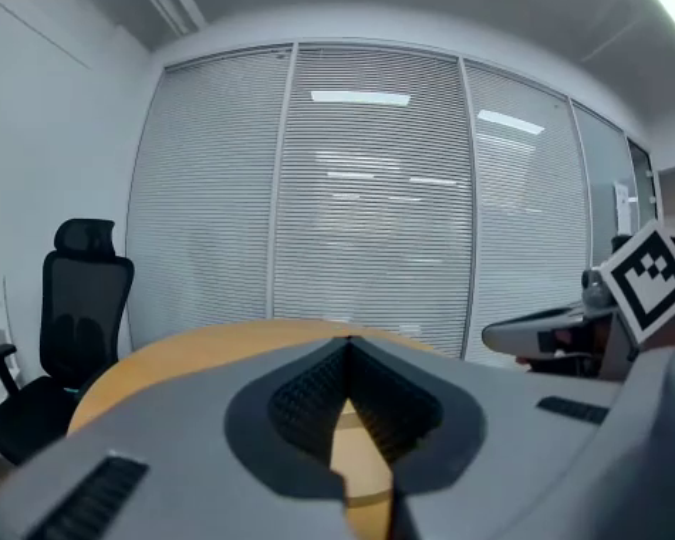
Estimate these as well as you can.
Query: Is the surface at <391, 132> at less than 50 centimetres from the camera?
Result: Nope
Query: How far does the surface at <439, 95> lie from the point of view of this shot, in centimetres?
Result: 82.3 centimetres or so.
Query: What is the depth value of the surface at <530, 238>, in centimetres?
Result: About 90.7 centimetres from the camera.
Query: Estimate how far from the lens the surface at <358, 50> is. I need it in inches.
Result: The camera is 31.3 inches from the surface at <358, 50>.
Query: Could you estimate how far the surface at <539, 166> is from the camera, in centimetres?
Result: 84.8 centimetres or so.
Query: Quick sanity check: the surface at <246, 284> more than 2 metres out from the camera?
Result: Nope
